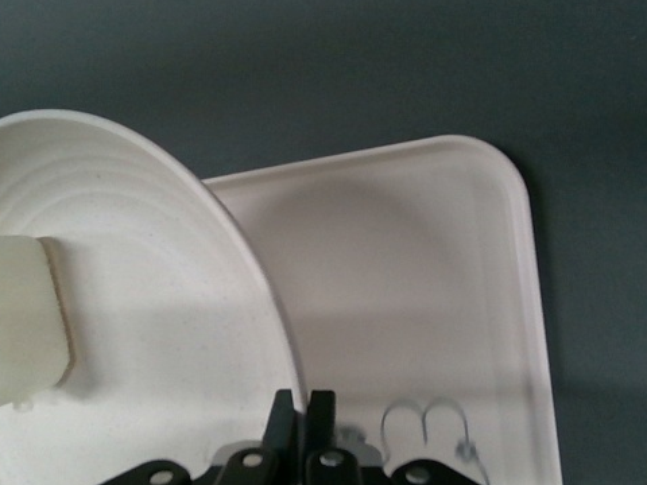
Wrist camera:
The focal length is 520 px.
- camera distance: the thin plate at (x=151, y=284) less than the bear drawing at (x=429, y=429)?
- yes
